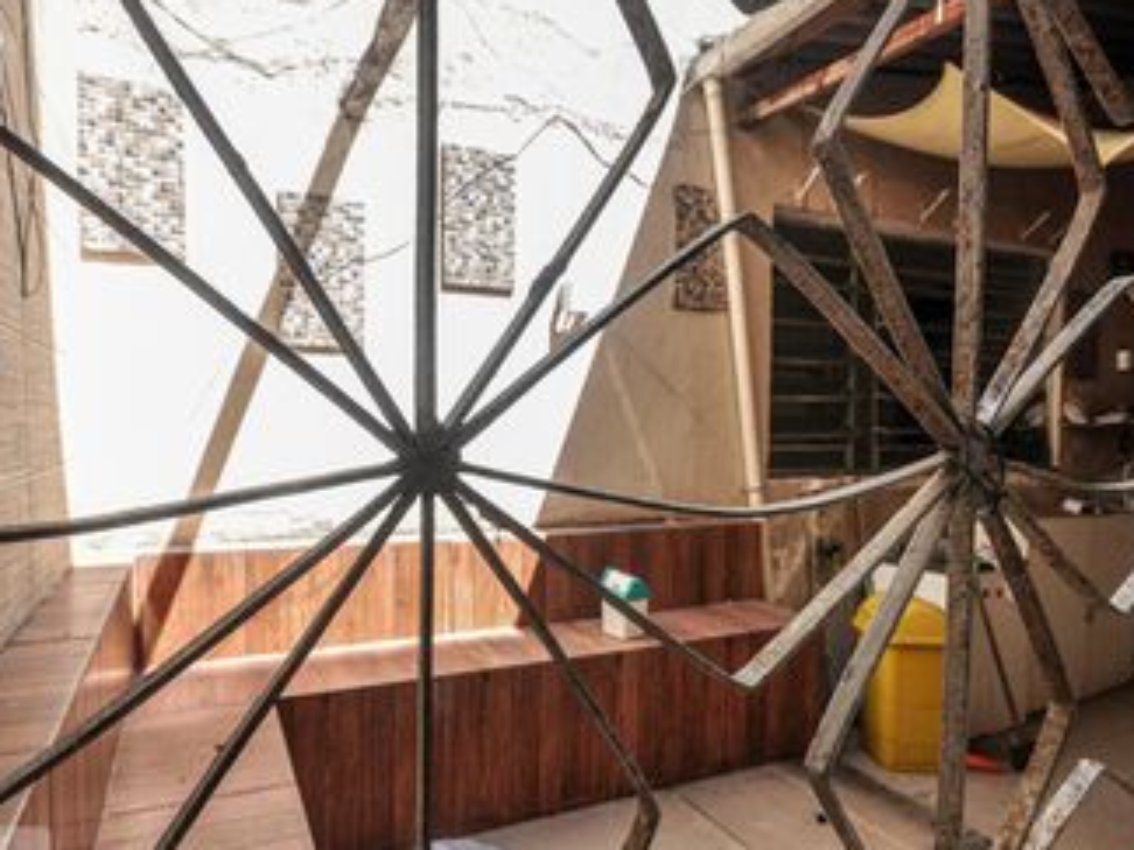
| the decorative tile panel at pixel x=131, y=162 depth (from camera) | 2.25 m. |
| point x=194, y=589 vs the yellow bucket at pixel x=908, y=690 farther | The yellow bucket at pixel x=908, y=690. |
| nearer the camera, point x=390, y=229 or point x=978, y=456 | Point x=978, y=456. |
